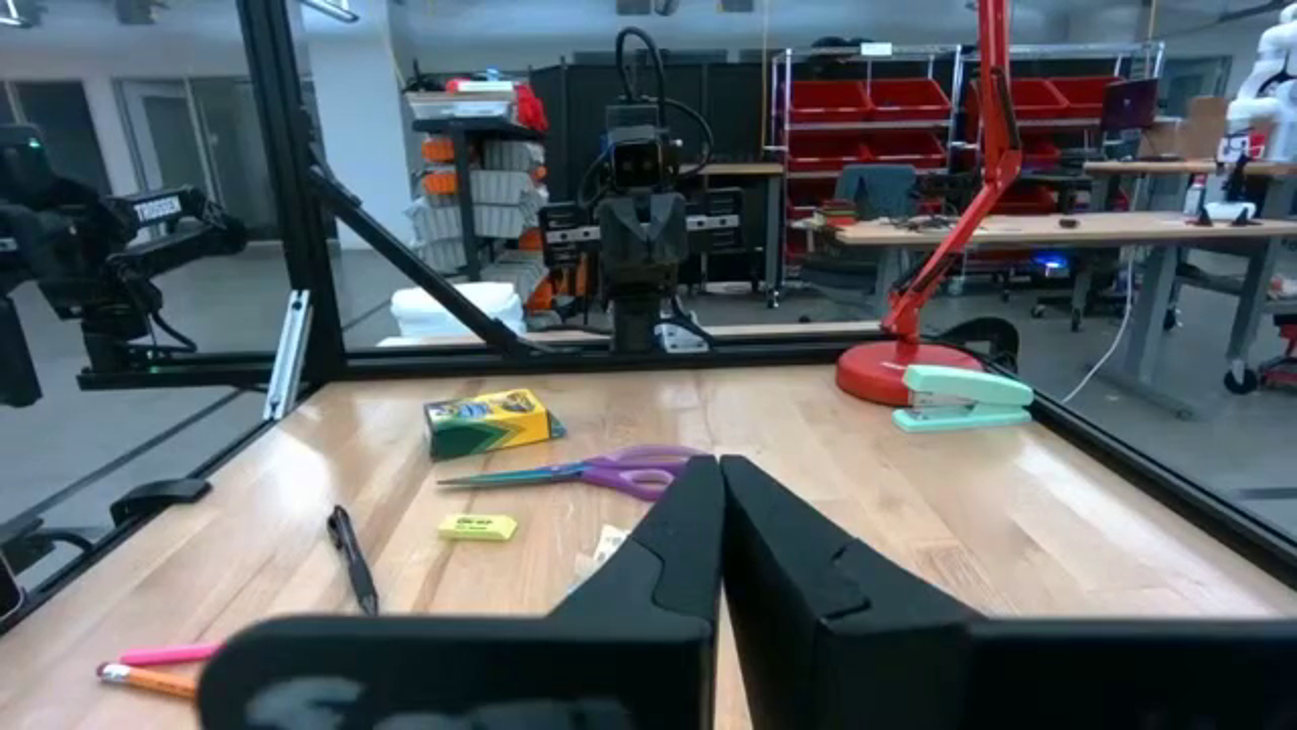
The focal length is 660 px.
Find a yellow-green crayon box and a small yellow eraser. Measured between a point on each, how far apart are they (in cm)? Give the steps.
Yellow-green crayon box: at (489, 422), depth ~ 56.1 cm
Small yellow eraser: at (461, 526), depth ~ 44.7 cm
Gap across the image ~ 6.2 cm
Depth gap = 56.1 - 44.7 = 11.4 cm
Total distance = sqrt(gap across the image**2 + depth gap**2) = sqrt(6.2**2 + 11.4**2) = 13.0 cm
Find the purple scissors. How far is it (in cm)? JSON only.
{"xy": [637, 469], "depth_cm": 52.0}
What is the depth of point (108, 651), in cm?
34.6
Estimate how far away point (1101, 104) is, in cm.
433.5
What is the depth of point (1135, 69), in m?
4.497
